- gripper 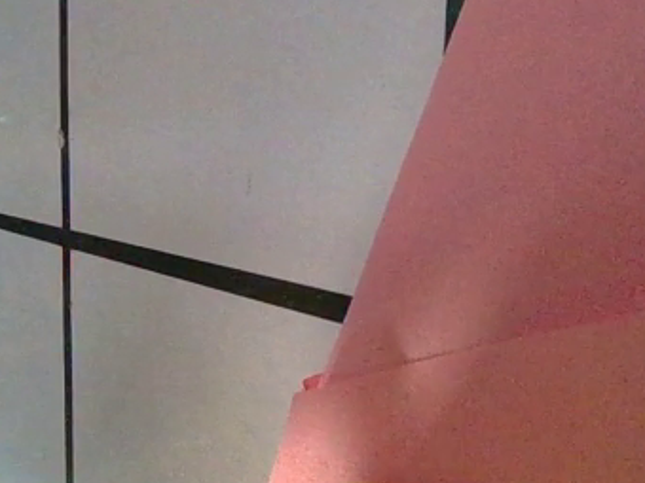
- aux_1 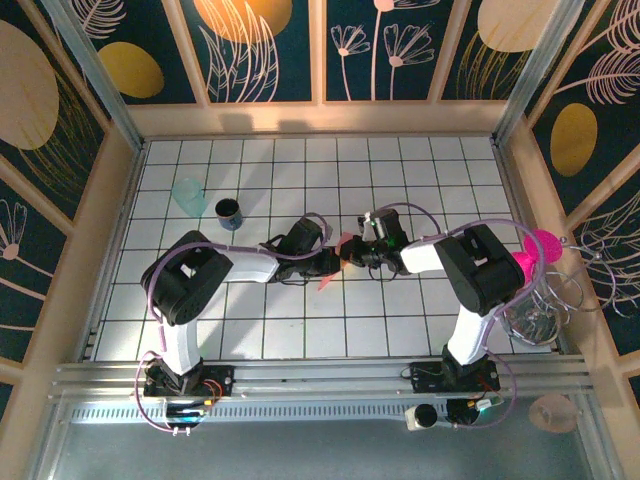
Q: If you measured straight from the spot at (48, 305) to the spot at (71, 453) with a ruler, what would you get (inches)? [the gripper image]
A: 1.3 inches
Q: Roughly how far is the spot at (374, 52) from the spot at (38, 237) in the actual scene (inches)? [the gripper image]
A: 4.2 inches
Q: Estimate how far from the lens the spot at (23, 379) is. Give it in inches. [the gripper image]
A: 7.1 inches
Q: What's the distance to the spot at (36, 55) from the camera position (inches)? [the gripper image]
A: 6.4 inches
